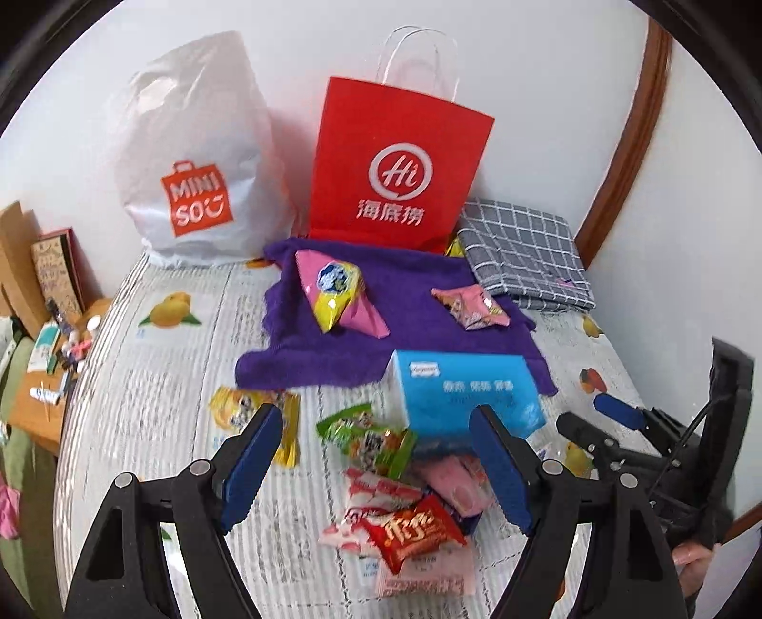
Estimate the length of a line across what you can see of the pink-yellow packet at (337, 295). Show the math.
Physical span: about 6.5 cm
Opposite edges: (311, 308), (364, 283)
Apparent span = sqrt((364 - 311)^2 + (308 - 283)^2) = 59 px
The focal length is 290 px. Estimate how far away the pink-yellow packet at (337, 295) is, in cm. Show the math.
Distance from the camera = focal length * physical span / apparent span = 290 * 6.5 / 59 = 31.9 cm
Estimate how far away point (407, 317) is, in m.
0.382
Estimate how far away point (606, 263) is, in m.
0.589
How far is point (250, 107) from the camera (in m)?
0.232
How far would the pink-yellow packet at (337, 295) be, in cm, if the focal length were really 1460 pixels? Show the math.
Distance from the camera = focal length * physical span / apparent span = 1460 * 6.5 / 59 = 160.8 cm
